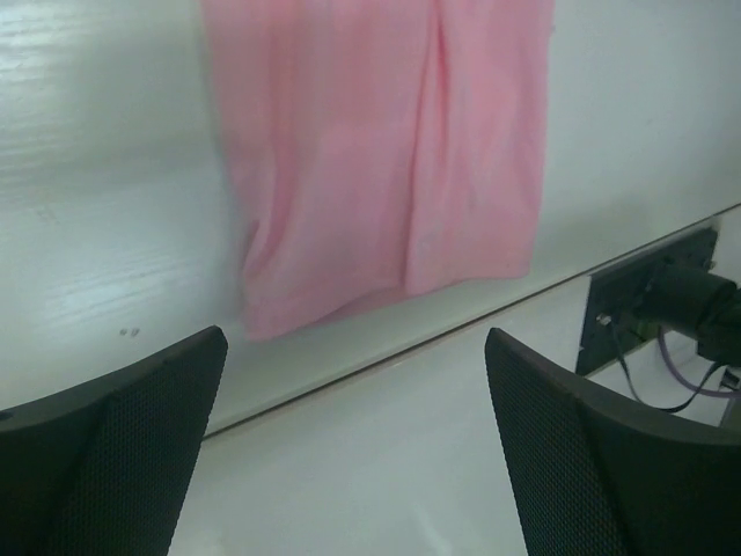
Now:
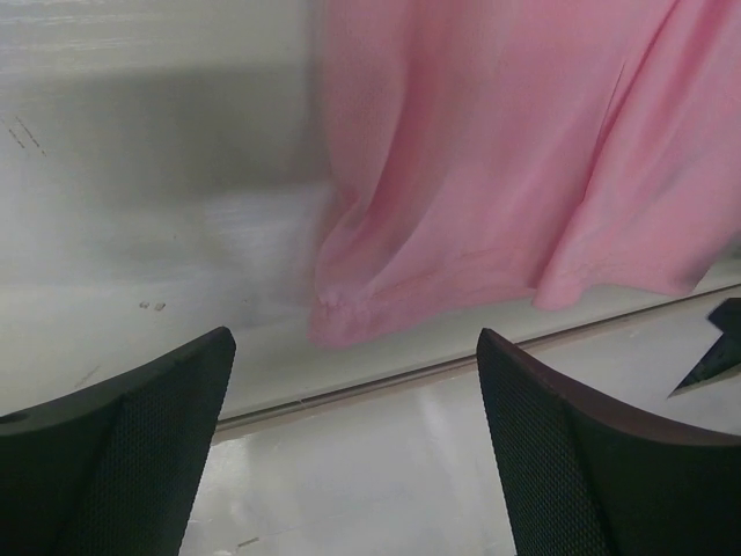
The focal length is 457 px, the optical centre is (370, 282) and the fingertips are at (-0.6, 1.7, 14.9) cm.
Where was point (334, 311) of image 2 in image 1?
[260, 310]
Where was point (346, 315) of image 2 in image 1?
[270, 313]
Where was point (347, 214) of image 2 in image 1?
[256, 239]
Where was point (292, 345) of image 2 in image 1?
[237, 354]
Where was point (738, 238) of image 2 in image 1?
[541, 225]
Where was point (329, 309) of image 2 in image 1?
[256, 310]
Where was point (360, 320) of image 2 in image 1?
[281, 315]
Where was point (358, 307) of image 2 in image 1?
[277, 306]
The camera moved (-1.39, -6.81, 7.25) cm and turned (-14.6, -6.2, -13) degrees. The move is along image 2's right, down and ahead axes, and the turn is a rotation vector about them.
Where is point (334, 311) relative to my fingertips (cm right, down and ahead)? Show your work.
Same point in image 1: (260, 310)
Lens distortion: small
Without the rotation = (260, 310) rotated by (14.6, 6.2, 13) degrees = (319, 174)
Shift in y = 174 - 311 = -137 px
Pixels from centre = 174 - 282 = -108 px
Depth = (focal length * move down - pixels from centre * move ahead) / shift = (457 * (-6.81) - (-108) * 7.25) / (-137) = (-3112.17 - (-783)) / (-137) = -2329.17 / (-137) = 17.0 cm
Right of the camera = (x - centre x) * depth / focal length = (334 - 370) * 17.0 / 457 = -1.3 cm
Down from the camera = (y - centre y) * depth / focal length = (311 - 282) * 17.0 / 457 = 1.1 cm
Offset = (right, down, depth) - fingertips = (-1.3, 1.1, 17.0) - (-0.6, 1.7, 14.9) = (-0.7, -0.6, 2.1) cm
If I closed now, would that point be between the fingertips? no
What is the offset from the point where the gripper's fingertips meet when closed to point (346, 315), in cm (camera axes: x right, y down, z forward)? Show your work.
Same point in image 1: (270, 313)
Lens distortion: small
Without the rotation = (270, 313) rotated by (14.6, 6.2, 13) degrees = (328, 179)
Shift in y = 179 - 315 = -136 px
Pixels from centre = 179 - 282 = -103 px
Depth = (focal length * move down - pixels from centre * move ahead) / shift = (457 * (-6.81) - (-103) * 7.25) / (-136) = (-3112.17 - (-746.75)) / (-136) = -2365.42 / (-136) = 17.4 cm
Right of the camera = (x - centre x) * depth / focal length = (346 - 370) * 17.4 / 457 = -0.9 cm
Down from the camera = (y - centre y) * depth / focal length = (315 - 282) * 17.4 / 457 = 1.3 cm
Offset = (right, down, depth) - fingertips = (-0.9, 1.3, 17.4) - (-0.6, 1.7, 14.9) = (-0.3, -0.4, 2.5) cm
If I closed now, would that point be between the fingertips? no
